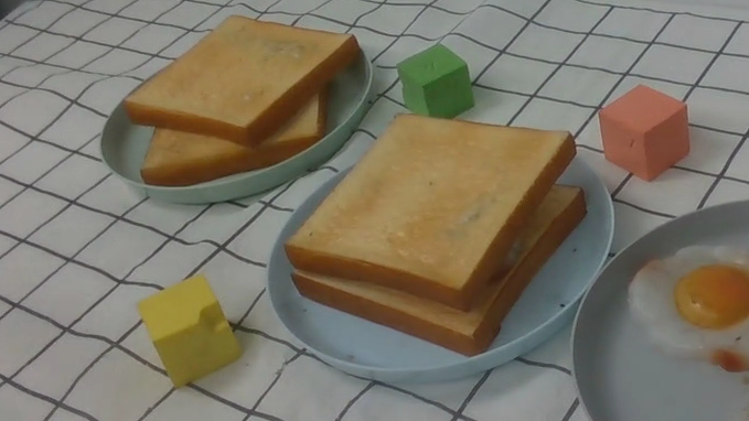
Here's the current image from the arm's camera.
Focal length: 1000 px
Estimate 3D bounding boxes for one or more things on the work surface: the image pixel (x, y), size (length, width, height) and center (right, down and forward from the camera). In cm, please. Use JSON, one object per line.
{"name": "light blue plate", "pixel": [355, 346], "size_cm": [18.5, 11.3, 2.0], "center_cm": [3.9, 4.4, 51.1]}

